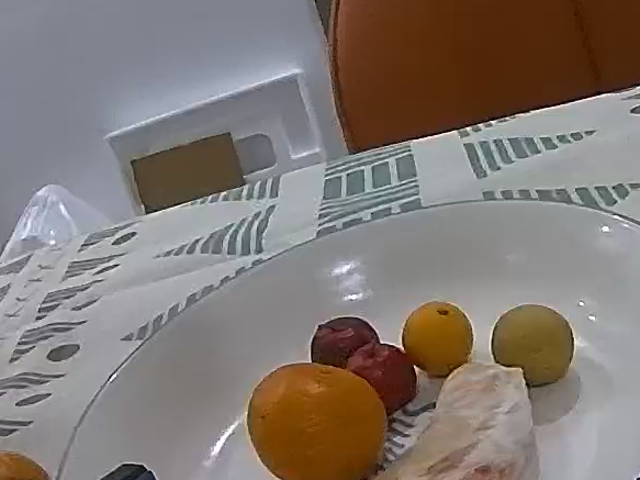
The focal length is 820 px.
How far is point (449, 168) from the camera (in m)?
0.462
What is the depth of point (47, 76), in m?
1.725
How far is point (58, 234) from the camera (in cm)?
166.7
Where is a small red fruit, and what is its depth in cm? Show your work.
Location: (394, 370)
Opposite edges: (363, 347), (412, 399)
Size in pixels = √((412 - 363)² + (399 - 347)²) = 71 px
Actual size ≈ 2.4 cm
Depth = focal length · actual size / size in pixels = 820 · 2.4 / 71 = 27.7 cm
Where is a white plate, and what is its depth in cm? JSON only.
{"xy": [638, 400], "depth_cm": 22.6}
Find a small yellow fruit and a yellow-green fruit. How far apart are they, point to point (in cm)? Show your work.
Small yellow fruit: at (436, 335), depth ≈ 27.4 cm
Yellow-green fruit: at (534, 341), depth ≈ 25.8 cm
Difference across the image ≈ 3.0 cm
Depth difference = 27.4 - 25.8 = 1.6 cm
Distance = √(difference across the image² + depth difference²) = √(3.0² + 1.6²) = 3.4 cm
